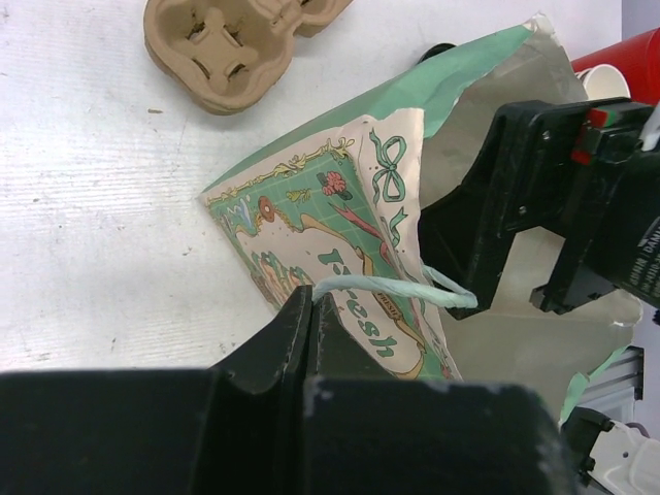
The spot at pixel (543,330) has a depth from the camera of 26.2 centimetres.
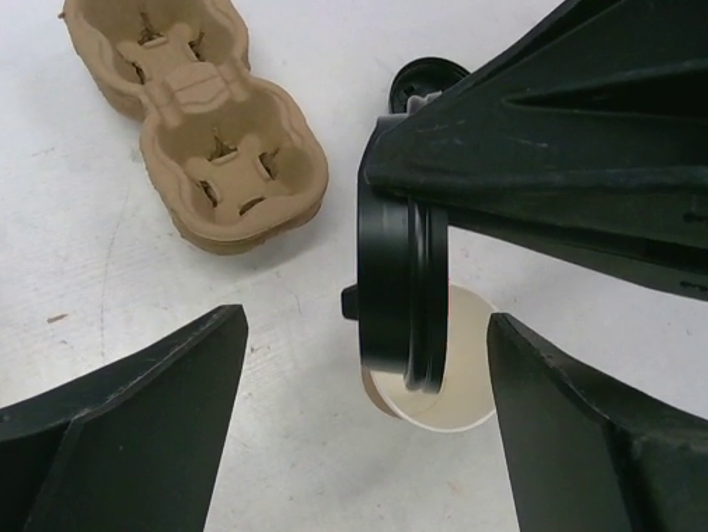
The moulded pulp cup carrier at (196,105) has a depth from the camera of 36.0 centimetres.
